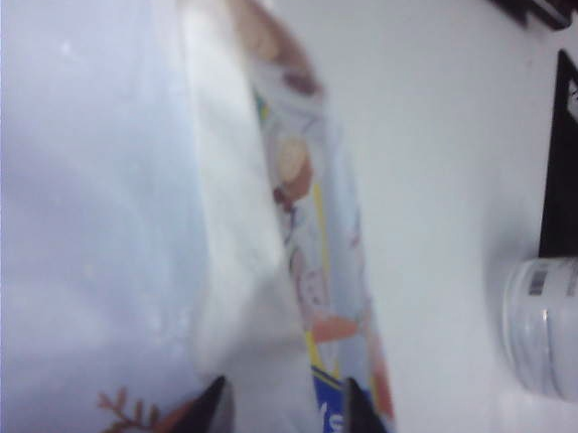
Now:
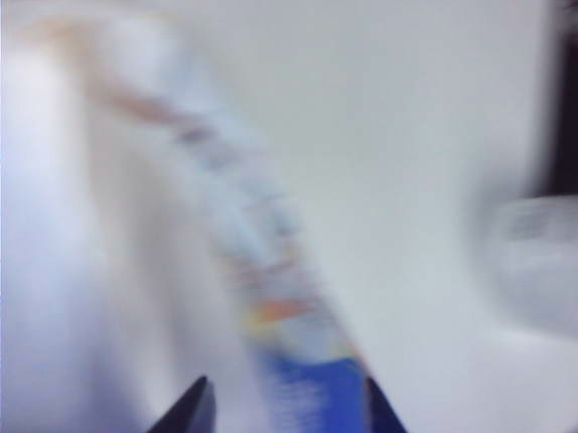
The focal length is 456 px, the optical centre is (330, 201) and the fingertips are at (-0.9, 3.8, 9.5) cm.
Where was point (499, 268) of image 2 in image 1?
[509, 326]
